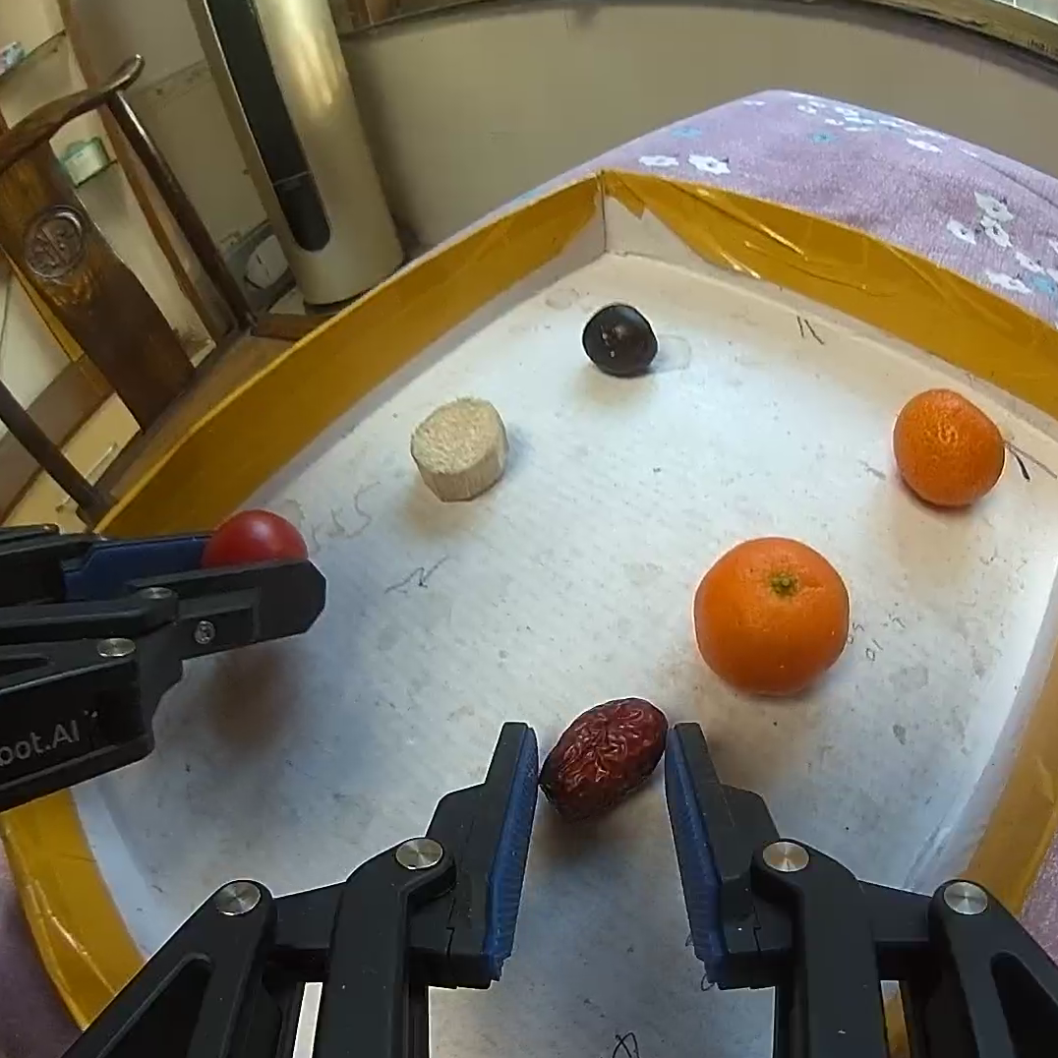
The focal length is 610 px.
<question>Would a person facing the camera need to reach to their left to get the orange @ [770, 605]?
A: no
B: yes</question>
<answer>B</answer>
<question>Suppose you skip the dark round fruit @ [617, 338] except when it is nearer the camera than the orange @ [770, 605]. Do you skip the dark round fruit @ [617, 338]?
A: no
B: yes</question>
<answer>B</answer>
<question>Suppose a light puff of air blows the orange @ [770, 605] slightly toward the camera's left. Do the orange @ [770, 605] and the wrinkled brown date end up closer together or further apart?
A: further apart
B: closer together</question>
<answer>B</answer>
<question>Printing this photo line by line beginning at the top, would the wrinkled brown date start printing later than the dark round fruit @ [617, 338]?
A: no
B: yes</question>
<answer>B</answer>
